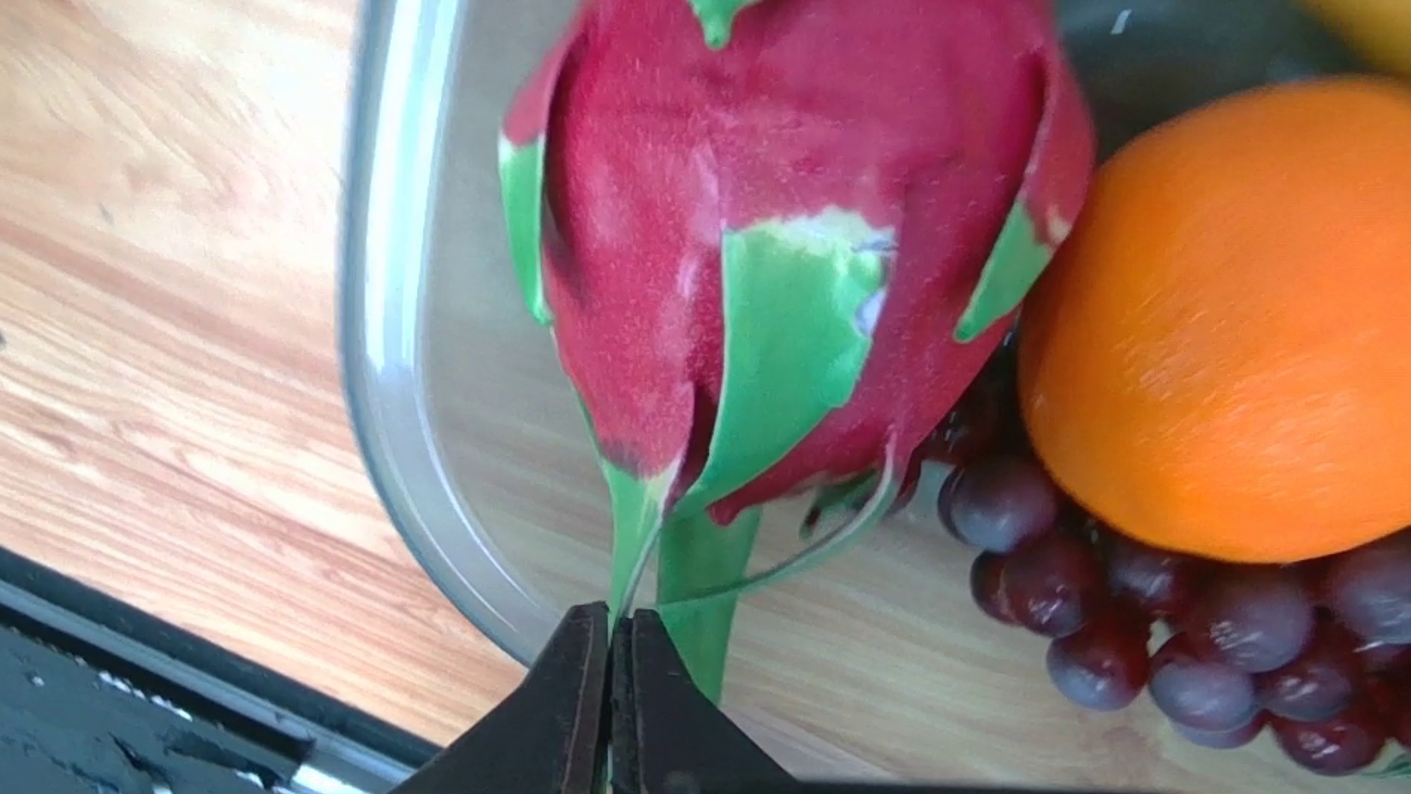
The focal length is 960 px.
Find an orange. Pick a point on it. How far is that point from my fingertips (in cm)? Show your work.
Where the fingertips would meet: pixel (603, 626), depth: about 14.9 cm
Orange: pixel (1298, 307), depth: about 12.9 cm
Ahead = object depth - fingertip depth = 12.9 - 14.9 = -2.0 cm
Right of the fingertips: about 9.5 cm
Down from the fingertips: about -4.5 cm
Total distance = sqrt(ahead^2 + right^2 + down^2) = sqrt((-2.0)^2 + 9.5^2 + (-4.5)^2) = 10.7 cm
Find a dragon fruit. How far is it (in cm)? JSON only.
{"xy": [802, 148], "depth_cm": 10.4}
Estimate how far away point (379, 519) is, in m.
0.30
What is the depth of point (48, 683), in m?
0.39
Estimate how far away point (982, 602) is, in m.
0.22
